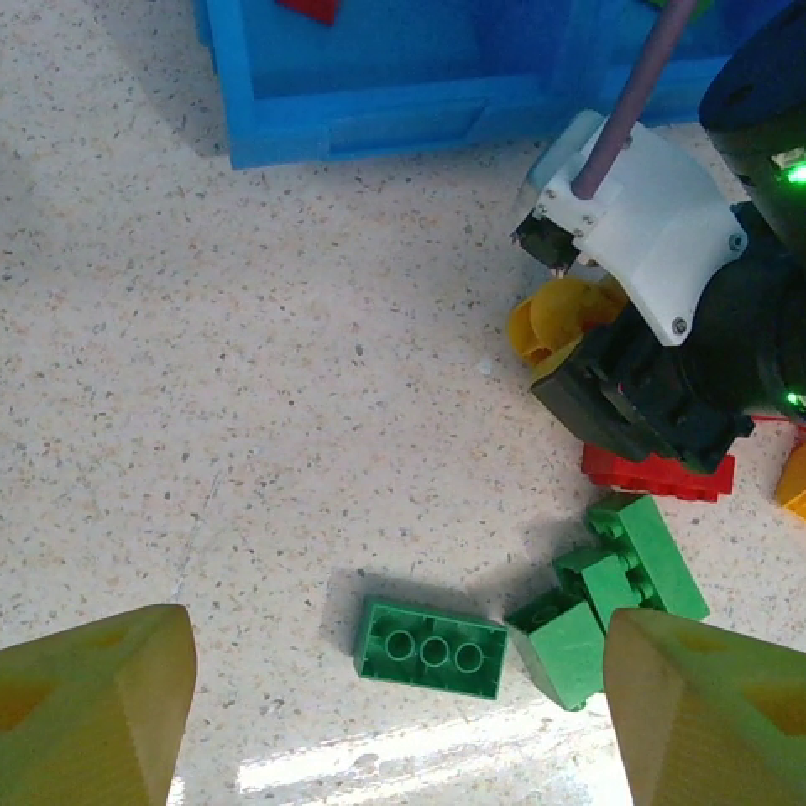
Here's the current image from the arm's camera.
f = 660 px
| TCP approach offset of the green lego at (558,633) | 14 centimeters |
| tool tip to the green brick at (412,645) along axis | 14 centimeters |
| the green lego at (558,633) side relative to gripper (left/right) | right |
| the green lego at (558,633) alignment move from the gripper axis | 7 centimeters to the right; 15 centimeters down |
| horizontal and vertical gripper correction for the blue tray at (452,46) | 3 centimeters to the right; 8 centimeters up |
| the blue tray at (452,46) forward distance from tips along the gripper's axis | 32 centimeters |
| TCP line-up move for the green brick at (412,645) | 1 centimeter to the right; 15 centimeters down |
